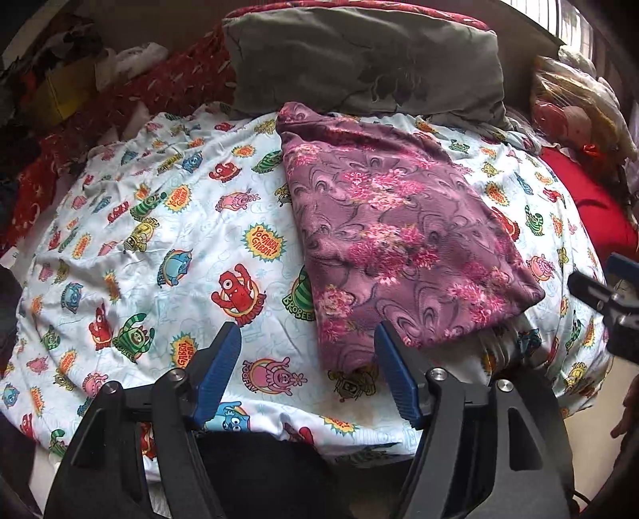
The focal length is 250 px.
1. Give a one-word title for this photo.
Bedding
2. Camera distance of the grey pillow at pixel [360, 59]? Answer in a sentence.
From the lens, the grey pillow at pixel [360, 59] is about 14.8 inches away.
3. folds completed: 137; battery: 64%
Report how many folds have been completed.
137 folds
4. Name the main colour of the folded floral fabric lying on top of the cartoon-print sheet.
Purple or mauve
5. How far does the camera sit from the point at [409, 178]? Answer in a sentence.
The distance between the lens and the point at [409, 178] is 9.5 inches.
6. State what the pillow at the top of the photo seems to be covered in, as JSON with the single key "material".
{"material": "fabric"}
